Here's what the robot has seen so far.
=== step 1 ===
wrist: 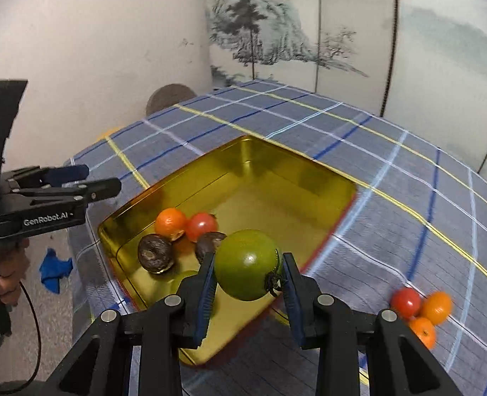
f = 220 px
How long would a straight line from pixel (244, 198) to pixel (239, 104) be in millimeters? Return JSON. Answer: {"result_mm": 356}
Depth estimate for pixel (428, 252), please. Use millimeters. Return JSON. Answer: {"result_mm": 191}
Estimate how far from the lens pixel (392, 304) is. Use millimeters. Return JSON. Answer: {"result_mm": 148}
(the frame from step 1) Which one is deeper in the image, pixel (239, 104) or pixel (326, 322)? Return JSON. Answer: {"result": "pixel (239, 104)"}
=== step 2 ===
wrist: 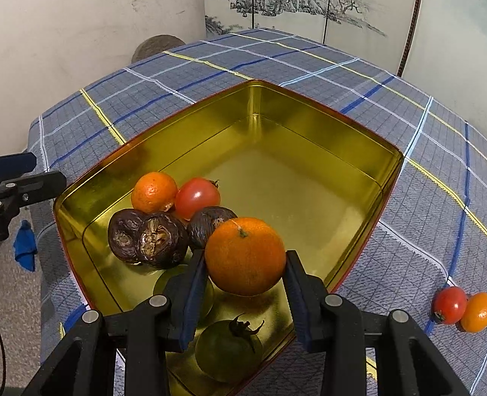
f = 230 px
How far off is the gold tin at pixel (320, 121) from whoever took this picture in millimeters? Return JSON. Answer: {"result_mm": 209}
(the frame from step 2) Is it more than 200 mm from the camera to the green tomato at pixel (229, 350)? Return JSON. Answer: {"result": false}
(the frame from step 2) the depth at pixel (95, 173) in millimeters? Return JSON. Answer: {"result_mm": 154}
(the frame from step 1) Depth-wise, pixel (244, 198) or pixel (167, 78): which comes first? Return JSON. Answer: {"result": "pixel (244, 198)"}
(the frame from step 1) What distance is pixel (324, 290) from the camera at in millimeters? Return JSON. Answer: {"result_mm": 181}
